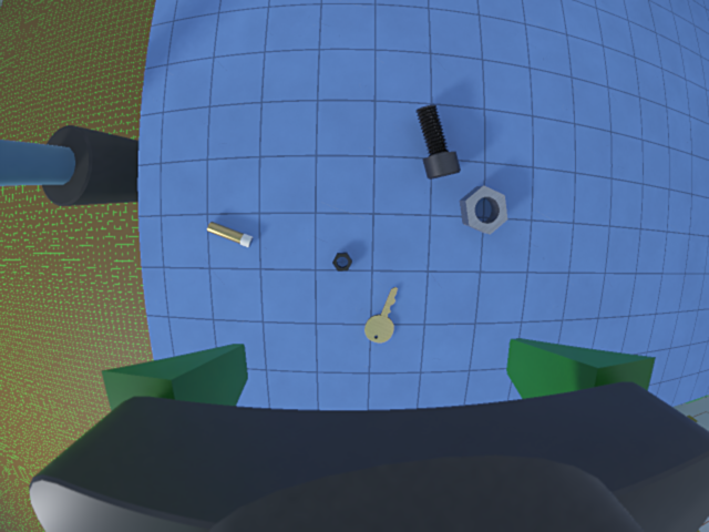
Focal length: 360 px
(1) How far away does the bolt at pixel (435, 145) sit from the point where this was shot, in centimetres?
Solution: 29.4 cm from the camera.
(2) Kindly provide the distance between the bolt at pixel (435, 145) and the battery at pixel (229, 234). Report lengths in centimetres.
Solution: About 20.0 cm.
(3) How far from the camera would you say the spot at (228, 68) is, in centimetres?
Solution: 30.1 cm.
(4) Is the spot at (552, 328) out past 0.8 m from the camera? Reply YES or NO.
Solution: NO
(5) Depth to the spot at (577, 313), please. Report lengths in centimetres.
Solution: About 34.7 cm from the camera.
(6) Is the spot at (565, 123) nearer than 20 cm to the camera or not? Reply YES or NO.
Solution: NO
